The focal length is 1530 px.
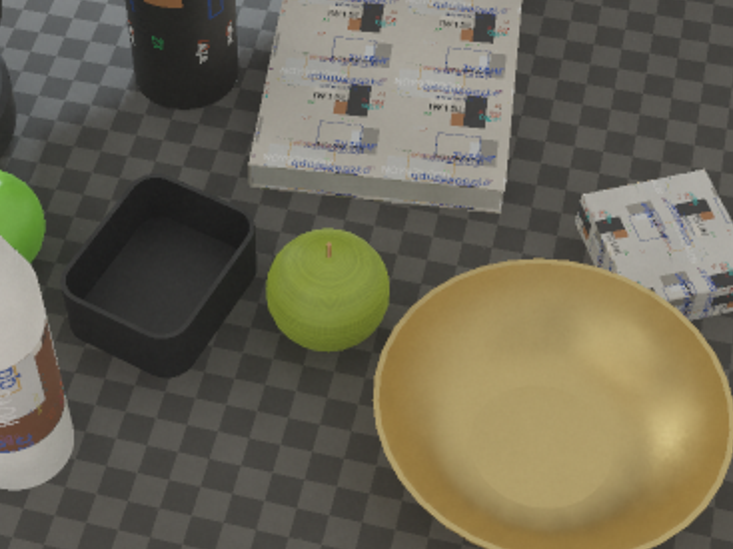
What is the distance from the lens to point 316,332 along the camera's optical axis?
821 mm

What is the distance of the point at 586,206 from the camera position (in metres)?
0.895

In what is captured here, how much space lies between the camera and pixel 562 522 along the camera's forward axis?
79.7 cm

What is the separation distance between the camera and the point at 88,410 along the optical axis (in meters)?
0.831

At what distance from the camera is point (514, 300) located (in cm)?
85.0

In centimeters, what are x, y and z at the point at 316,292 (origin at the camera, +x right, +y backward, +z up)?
(-2.6, -81.3, -1.0)

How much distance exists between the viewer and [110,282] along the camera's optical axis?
878mm

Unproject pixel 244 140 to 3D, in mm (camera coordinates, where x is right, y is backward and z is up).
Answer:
(-75, -949, 82)

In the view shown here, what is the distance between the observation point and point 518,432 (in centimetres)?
82.9

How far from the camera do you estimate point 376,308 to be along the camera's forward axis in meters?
0.827

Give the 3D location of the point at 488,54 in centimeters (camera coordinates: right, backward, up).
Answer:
(7.4, -96.8, 13.5)

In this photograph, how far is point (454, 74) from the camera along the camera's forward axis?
957mm
